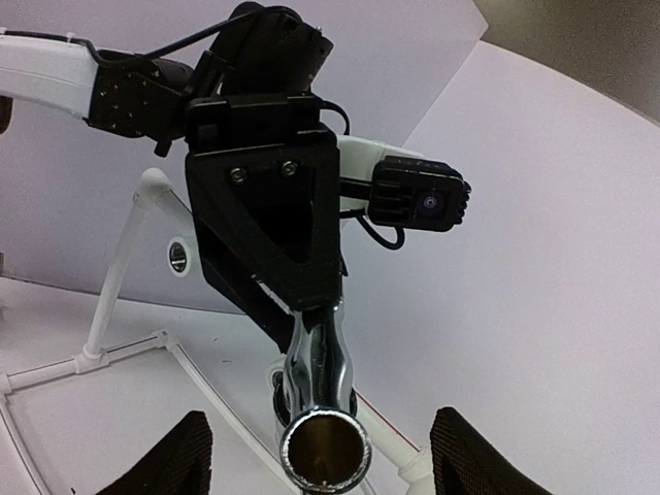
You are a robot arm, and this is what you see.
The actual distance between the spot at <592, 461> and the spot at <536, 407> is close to 14.4 centimetres.
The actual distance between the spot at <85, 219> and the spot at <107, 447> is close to 40.1 centimetres.
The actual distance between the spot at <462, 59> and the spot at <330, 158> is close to 79.1 centimetres.
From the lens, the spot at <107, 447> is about 42.2 centimetres away.
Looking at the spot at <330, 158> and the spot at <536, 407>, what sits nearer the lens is the spot at <330, 158>.
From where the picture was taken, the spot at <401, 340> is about 71.5 centimetres away.
